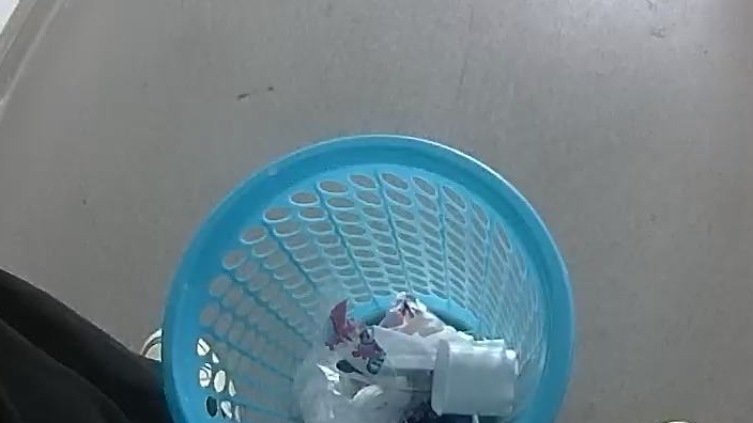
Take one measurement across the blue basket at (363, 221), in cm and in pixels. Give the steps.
True span ≈ 26.3 cm
Edge pixels: (164, 340), (572, 340)
Span in the image = 572 - 164 = 408 px
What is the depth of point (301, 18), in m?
0.84
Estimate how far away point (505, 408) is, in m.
0.51
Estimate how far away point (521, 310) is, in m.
0.47
